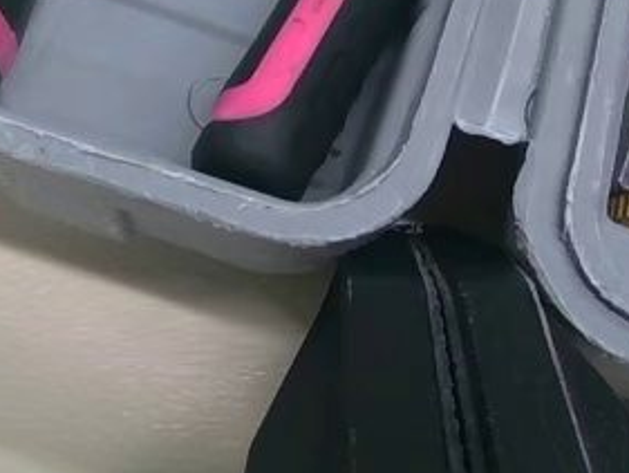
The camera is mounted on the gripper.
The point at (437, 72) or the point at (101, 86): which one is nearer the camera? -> point at (437, 72)
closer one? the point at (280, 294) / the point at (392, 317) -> point at (392, 317)
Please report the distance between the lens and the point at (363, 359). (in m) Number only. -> 0.068
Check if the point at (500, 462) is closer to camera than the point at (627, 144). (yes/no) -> Yes.
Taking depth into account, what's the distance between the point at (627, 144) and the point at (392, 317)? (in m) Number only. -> 0.035
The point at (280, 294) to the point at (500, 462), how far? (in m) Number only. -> 0.042
